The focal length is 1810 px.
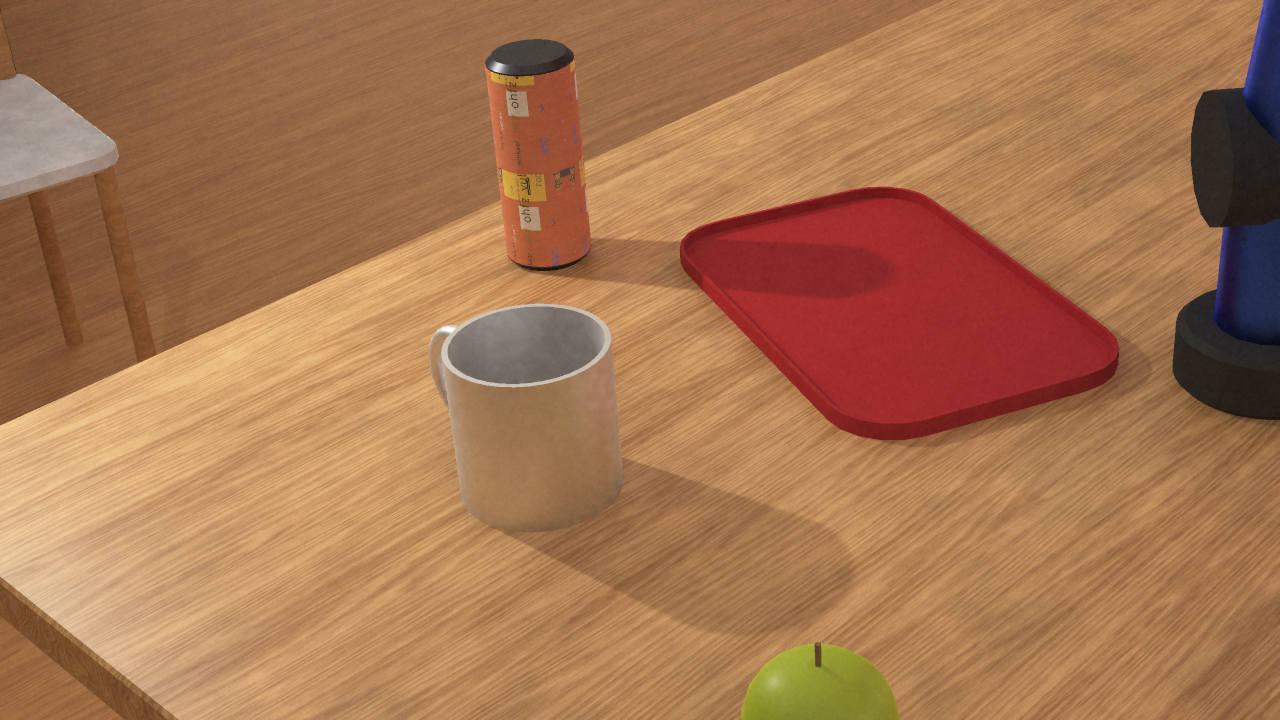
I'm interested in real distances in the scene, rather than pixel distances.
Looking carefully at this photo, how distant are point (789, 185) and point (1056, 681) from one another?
52.1cm

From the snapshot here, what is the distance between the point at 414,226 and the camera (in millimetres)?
3254

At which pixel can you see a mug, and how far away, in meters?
[535,428], 0.844 meters

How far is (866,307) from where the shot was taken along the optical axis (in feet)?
3.417

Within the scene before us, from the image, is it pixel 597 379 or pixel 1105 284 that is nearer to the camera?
pixel 597 379

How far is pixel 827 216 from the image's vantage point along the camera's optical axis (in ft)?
3.775

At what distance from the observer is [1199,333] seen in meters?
0.926

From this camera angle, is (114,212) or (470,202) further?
(470,202)

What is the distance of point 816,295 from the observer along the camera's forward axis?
3.473 ft

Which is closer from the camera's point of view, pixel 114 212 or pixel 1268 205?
pixel 1268 205

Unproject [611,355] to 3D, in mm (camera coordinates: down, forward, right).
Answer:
(-2, 866, -14)

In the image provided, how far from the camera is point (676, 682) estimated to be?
76.9cm

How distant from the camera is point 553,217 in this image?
1096mm

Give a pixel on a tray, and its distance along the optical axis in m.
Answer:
(896, 312), 1.034 m

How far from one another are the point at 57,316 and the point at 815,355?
2309mm

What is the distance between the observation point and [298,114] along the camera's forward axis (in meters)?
3.776

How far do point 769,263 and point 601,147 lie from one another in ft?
8.017

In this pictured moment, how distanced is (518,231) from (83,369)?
76.55 inches

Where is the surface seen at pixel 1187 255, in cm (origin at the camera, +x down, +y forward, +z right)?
(-6.2, 107.7, 32.6)
